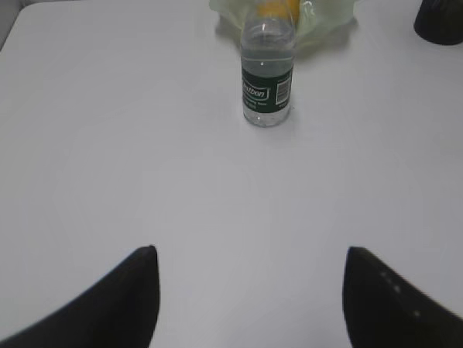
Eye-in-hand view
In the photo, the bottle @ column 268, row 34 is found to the right of the gripper.
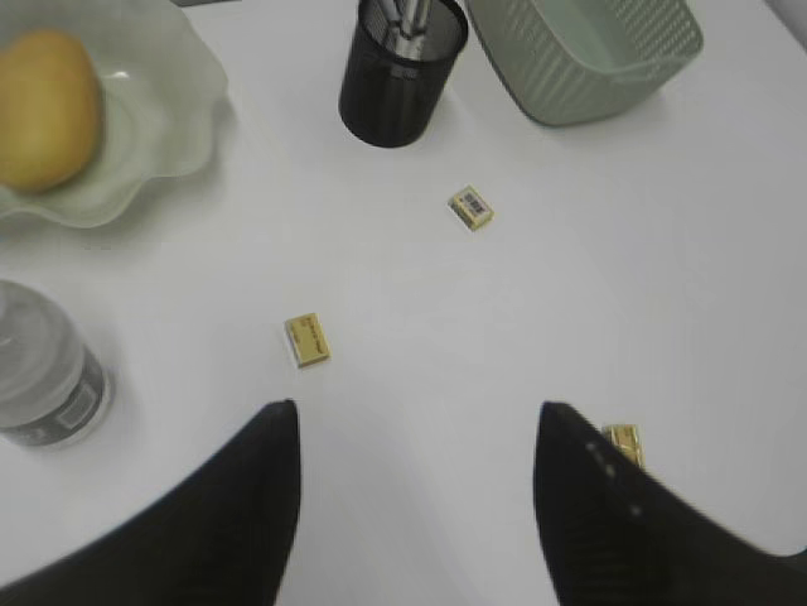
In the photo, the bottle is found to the left of the gripper.
